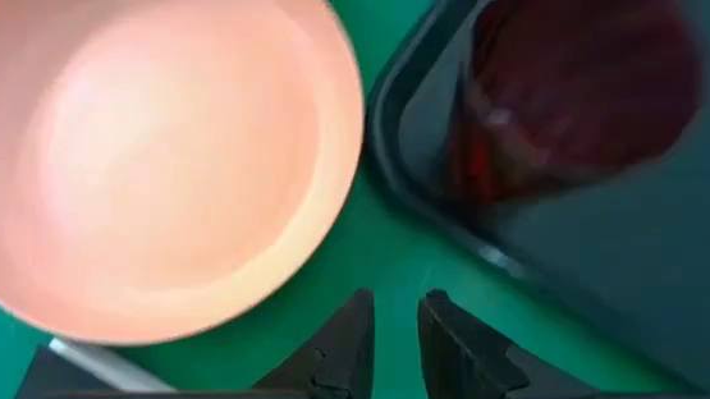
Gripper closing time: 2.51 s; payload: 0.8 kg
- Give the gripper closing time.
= 2.51 s
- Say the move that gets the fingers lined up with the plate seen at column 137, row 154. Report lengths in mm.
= left 157, up 13
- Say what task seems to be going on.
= A gripper seems to be handling or arranging tableware.
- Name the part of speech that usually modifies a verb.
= Adverb
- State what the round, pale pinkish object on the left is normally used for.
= Serving or holding food
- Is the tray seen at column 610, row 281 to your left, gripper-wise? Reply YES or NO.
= NO
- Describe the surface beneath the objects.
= A plain green surface
